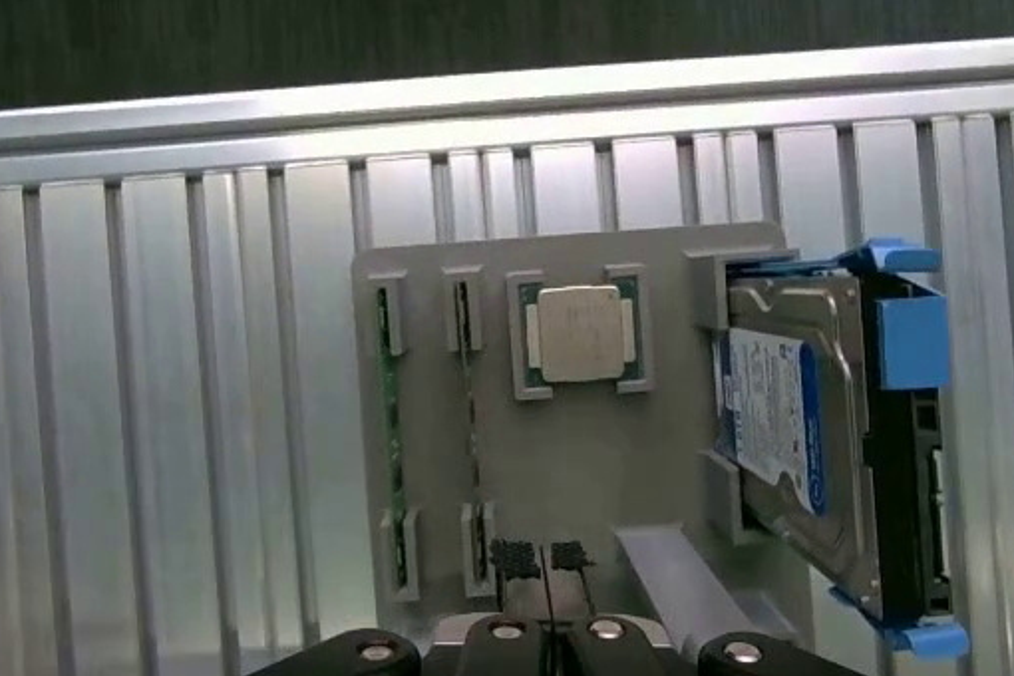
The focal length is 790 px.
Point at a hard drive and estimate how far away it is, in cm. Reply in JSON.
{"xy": [832, 438], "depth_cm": 24.6}
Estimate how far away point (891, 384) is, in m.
0.221
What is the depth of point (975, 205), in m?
0.386
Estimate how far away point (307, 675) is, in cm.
9.5
